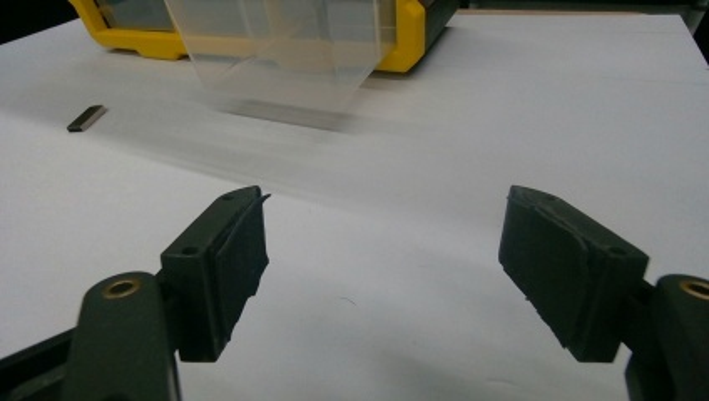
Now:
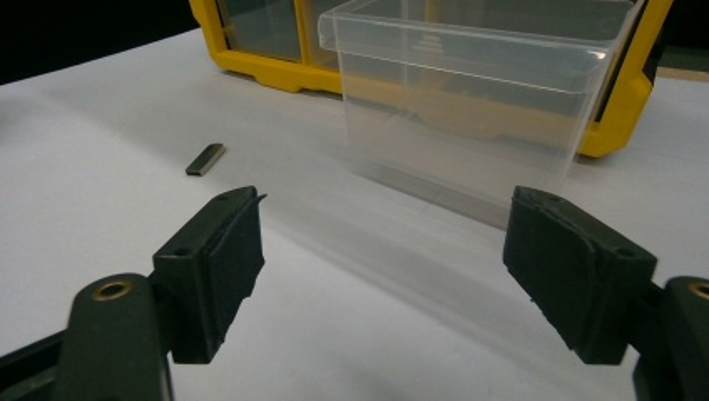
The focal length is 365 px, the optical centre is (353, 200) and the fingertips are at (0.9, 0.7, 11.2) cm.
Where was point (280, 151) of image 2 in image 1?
[156, 104]
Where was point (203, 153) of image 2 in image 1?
[83, 114]
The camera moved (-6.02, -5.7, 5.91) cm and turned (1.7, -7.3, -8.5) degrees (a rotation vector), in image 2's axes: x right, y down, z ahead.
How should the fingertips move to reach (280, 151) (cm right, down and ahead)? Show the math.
In image 1: (156, 104)
Lens distortion: small
Corrected for the turn = (156, 104) rotated by (-1.7, 7.3, 8.5) degrees = (228, 97)
Shift in y = 97 - 151 = -54 px
Pixels from centre = 97 - 200 = -103 px
Depth = (focal length · move down - pixels from centre · move ahead) / shift = (365 · (-5.7) - (-103) · 5.91) / (-54) = (-2080.5 - (-608.73)) / (-54) = -1471.77 / (-54) = 27.3 cm
Right of the camera = (x - centre x) · depth / focal length = (280 - 353) · 27.3 / 365 = -5.5 cm
Down from the camera = (y - centre y) · depth / focal length = (151 - 200) · 27.3 / 365 = -3.7 cm
From the fingertips = (right, down, depth) - fingertips = (-5.5, -3.7, 27.3) - (0.9, 0.7, 11.2) = (-6.4, -4.4, 16.1) cm
Is that point where the fingertips would close? no
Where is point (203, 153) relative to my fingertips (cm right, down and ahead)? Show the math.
In image 1: (83, 114)
Lens distortion: small
Corrected for the turn = (83, 114) rotated by (-1.7, 7.3, 8.5) degrees = (164, 99)
Shift in y = 99 - 153 = -54 px
Pixels from centre = 99 - 200 = -101 px
Depth = (focal length · move down - pixels from centre · move ahead) / shift = (365 · (-5.7) - (-101) · 5.91) / (-54) = (-2080.5 - (-596.91)) / (-54) = -1483.59 / (-54) = 27.5 cm
Right of the camera = (x - centre x) · depth / focal length = (203 - 353) · 27.5 / 365 = -11.3 cm
Down from the camera = (y - centre y) · depth / focal length = (153 - 200) · 27.5 / 365 = -3.5 cm
From the fingertips = (right, down, depth) - fingertips = (-11.3, -3.5, 27.5) - (0.9, 0.7, 11.2) = (-12.2, -4.2, 16.3) cm
Is that point where the fingertips would close? no
